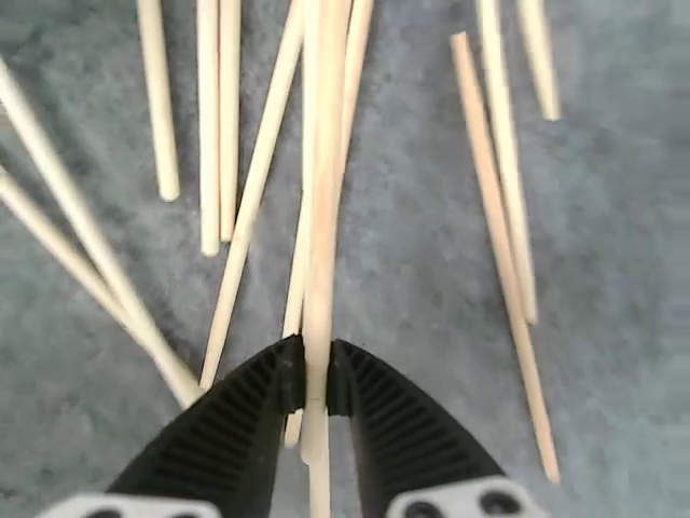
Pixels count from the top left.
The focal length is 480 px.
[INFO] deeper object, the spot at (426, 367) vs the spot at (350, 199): the spot at (426, 367)
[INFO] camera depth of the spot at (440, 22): 151 millimeters
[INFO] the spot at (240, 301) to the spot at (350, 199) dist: 55 millimeters
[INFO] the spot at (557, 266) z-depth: 192 millimeters
